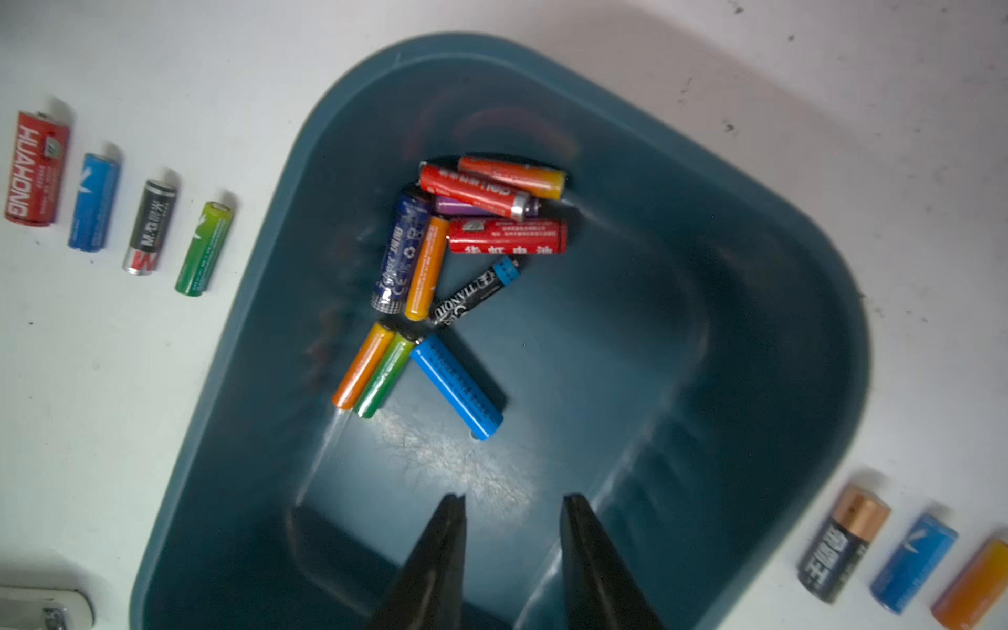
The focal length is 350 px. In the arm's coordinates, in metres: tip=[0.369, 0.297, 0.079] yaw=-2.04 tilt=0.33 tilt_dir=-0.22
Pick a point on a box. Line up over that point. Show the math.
Box: pixel (626, 355)
Spot straight below the gripper: (519, 410)
Gap right in the image ≈ 0.045 m
Gap up in the image ≈ 0.025 m
Image right, in the arm's axes = (cos(yaw), sin(yaw)) = (cos(-2.04), sin(-2.04)) = (-0.452, -0.892)
Image up, in the arm's axes = (-sin(yaw), cos(yaw)) = (0.892, -0.452)
Move = gap right * image right + gap up * image up = 0.045 * (-0.452, -0.892) + 0.025 * (0.892, -0.452) = (0.002, -0.051) m
Target = tip + move = (0.369, 0.297) + (0.002, -0.051) = (0.371, 0.246) m
Length of the move = sqrt(0.002^2 + (-0.051)^2) = 0.051 m
Already lined up (within 0.02 m)? 0.051 >= 0.02, so no
